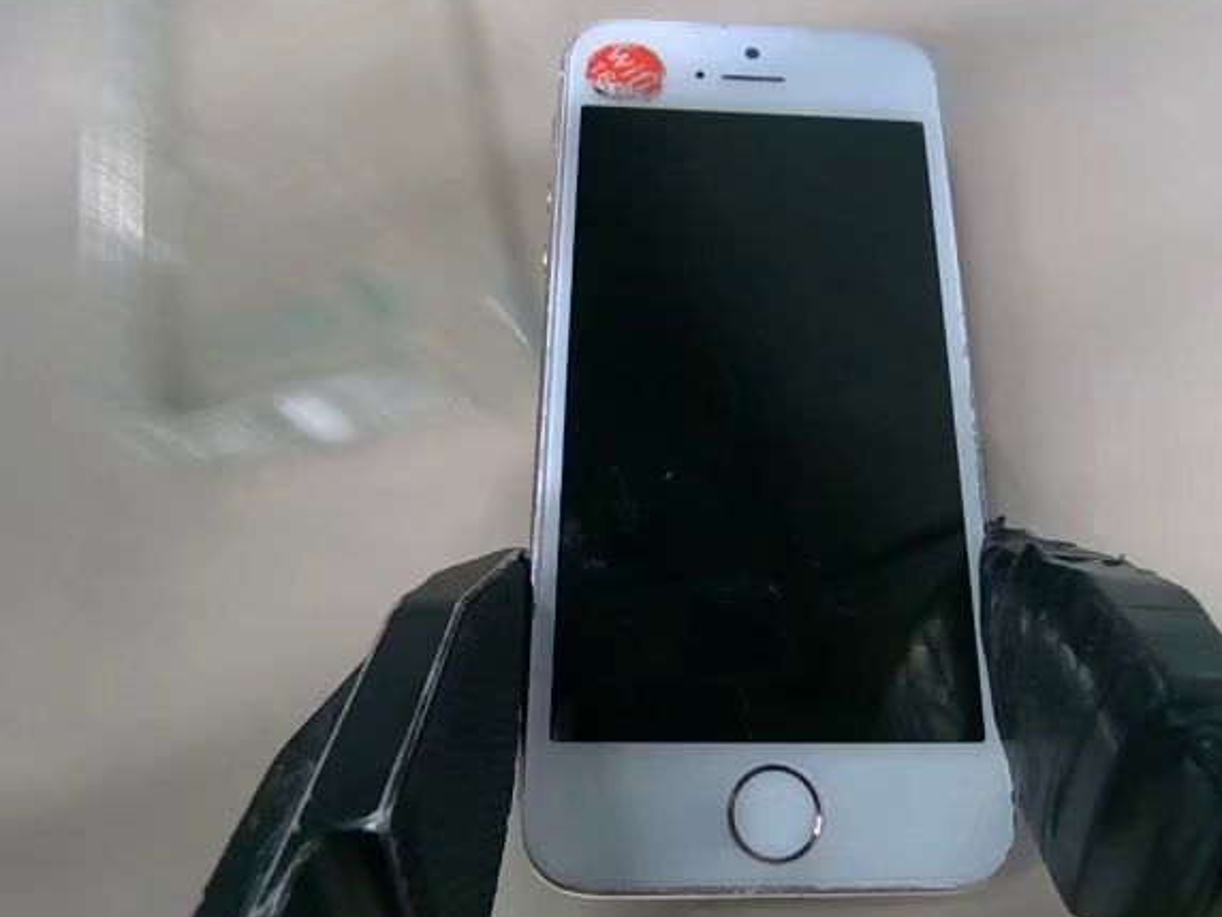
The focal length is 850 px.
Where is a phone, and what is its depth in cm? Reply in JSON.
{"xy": [761, 712], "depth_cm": 9.3}
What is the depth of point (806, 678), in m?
0.095
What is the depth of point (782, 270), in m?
0.112
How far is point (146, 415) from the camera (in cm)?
11.8
